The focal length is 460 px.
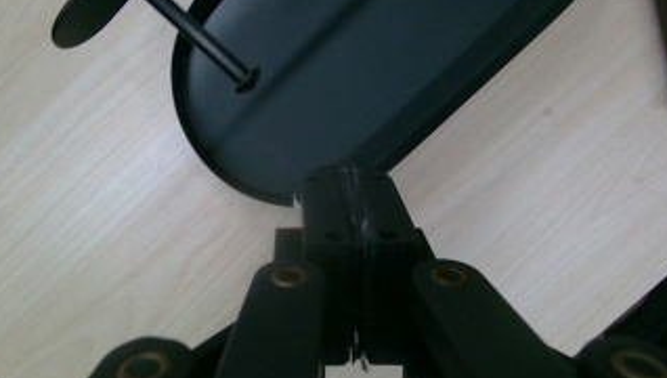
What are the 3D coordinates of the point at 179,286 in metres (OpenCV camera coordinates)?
(-0.105, 0.066, 0.304)

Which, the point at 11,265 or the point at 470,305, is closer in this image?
the point at 470,305

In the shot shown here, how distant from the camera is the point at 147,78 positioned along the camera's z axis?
280 millimetres

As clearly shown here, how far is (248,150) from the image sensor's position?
0.29 meters

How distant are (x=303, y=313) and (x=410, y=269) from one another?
0.086 feet

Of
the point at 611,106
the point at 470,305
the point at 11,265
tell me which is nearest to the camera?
the point at 470,305

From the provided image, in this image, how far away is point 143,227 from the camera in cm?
29.4

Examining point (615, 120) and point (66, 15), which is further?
point (615, 120)

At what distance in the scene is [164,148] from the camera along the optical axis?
0.29 meters

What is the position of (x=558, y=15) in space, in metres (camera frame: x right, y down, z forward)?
(0.145, -0.112, 0.301)

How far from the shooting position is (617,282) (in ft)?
1.11

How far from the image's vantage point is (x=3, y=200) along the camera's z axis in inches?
11.07

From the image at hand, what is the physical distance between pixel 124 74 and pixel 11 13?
78 mm

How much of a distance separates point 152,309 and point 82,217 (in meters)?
0.08

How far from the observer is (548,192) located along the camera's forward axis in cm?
32.2

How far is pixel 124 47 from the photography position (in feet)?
0.90

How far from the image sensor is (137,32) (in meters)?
0.28

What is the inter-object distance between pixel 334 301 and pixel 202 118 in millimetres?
228

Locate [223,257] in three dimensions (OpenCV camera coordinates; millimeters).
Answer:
(-75, 46, 304)

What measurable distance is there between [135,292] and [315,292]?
0.27 m

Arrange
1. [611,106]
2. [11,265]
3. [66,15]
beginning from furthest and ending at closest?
1. [611,106]
2. [11,265]
3. [66,15]

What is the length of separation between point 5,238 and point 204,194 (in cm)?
13.5

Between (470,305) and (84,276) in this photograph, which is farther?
(84,276)
